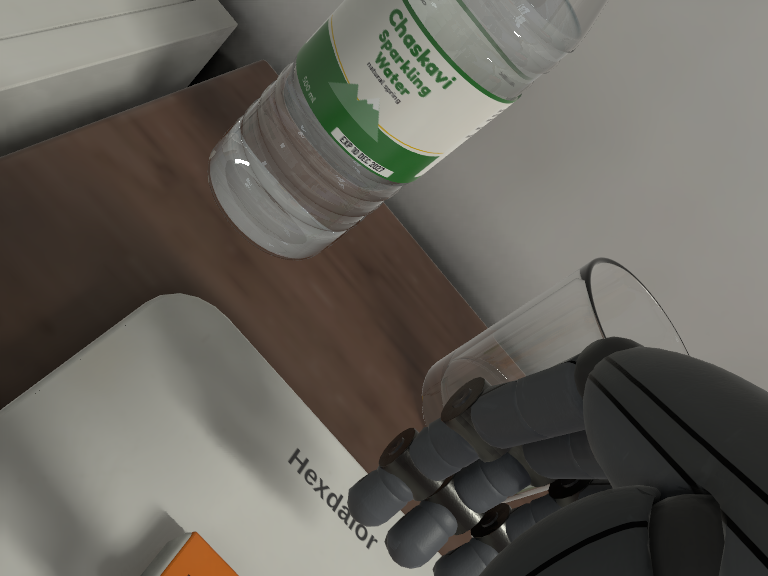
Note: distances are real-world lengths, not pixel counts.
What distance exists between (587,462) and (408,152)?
133 millimetres

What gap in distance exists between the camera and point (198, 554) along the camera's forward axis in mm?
166

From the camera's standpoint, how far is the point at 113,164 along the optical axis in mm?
247

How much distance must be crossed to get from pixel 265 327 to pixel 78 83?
121 millimetres

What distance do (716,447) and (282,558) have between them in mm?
147

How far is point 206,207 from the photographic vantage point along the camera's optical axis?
0.270 meters

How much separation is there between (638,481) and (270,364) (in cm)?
18.2

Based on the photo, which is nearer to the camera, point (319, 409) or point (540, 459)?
point (540, 459)

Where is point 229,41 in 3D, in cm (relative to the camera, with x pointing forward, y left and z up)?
(37.0, 8.3, 13.2)

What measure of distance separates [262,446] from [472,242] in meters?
0.197

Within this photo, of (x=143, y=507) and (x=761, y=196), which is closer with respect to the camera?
(x=143, y=507)

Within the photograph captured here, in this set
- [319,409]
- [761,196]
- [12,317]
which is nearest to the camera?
[12,317]

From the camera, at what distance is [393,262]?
0.343 meters

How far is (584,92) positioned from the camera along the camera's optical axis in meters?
0.317

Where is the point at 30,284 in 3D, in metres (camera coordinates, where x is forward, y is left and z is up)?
(0.203, 0.104, 0.001)

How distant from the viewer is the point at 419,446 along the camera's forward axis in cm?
15.4

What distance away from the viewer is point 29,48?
24.6 cm

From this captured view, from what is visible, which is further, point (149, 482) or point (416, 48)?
point (416, 48)

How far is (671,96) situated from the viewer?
30.5cm

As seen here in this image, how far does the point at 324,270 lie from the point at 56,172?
0.376 feet

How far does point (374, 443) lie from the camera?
0.271m

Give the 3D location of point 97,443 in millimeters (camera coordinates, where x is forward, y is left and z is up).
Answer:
(175, 72, -39)

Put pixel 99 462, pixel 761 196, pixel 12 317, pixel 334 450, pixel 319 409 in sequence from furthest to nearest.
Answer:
1. pixel 761 196
2. pixel 319 409
3. pixel 334 450
4. pixel 12 317
5. pixel 99 462
